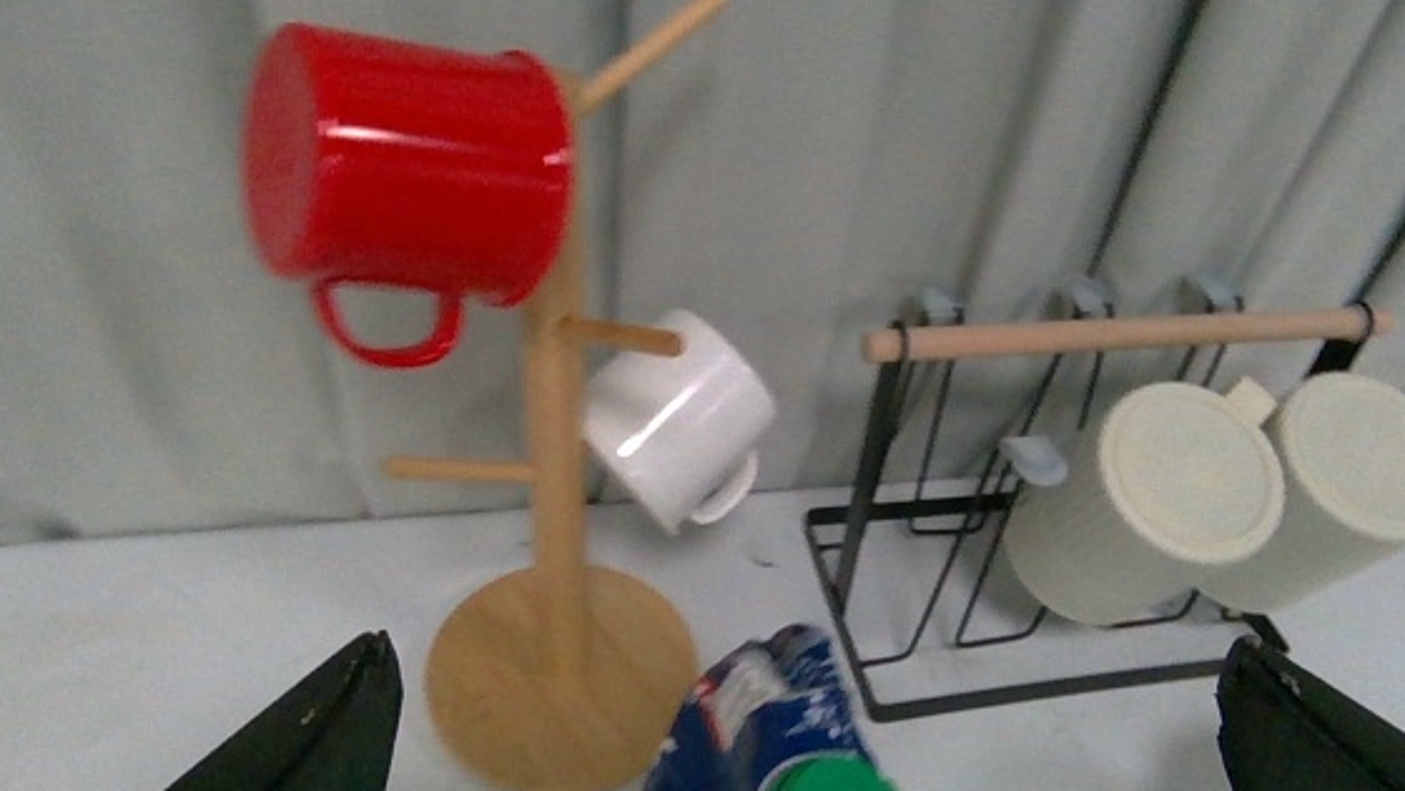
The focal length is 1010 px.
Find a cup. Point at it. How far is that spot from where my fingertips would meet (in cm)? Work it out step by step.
Where the fingertips would meet: at (788, 643), depth ≈ 10.2 cm
Cup: at (676, 428), depth ≈ 38.0 cm
Forward = object depth - fingertip depth = 38.0 - 10.2 = 27.8 cm
Right of the fingertips ≈ -1.8 cm
Down from the fingertips ≈ -2.3 cm
Total distance = √(forward² + right² + down²) = √(27.8² + (-1.8)² + (-2.3)²) = 28.0 cm
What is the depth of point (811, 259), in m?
0.437
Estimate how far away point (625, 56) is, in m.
0.298
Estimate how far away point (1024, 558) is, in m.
0.442
